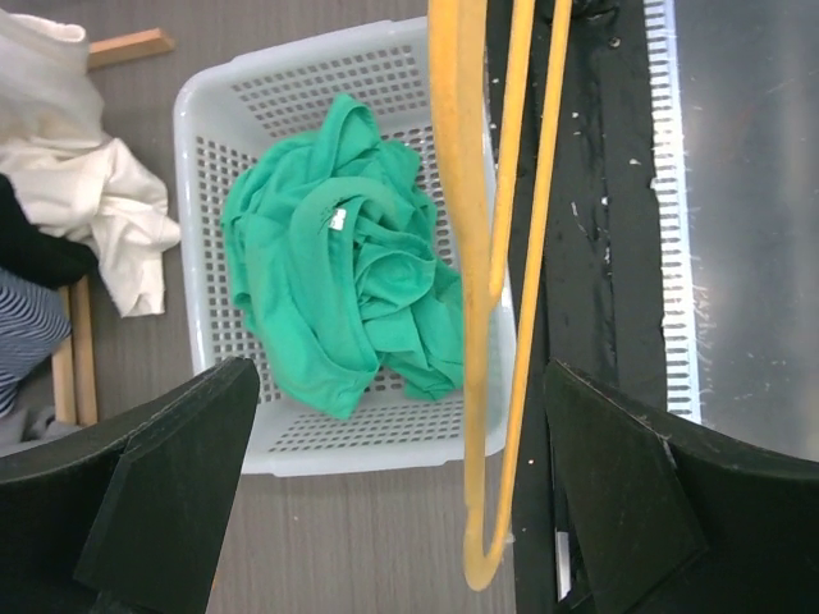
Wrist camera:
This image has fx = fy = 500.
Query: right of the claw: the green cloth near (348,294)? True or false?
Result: false
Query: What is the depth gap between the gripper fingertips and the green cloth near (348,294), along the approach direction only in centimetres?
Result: approx. 18.3 cm
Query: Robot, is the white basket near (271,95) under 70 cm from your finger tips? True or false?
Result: true
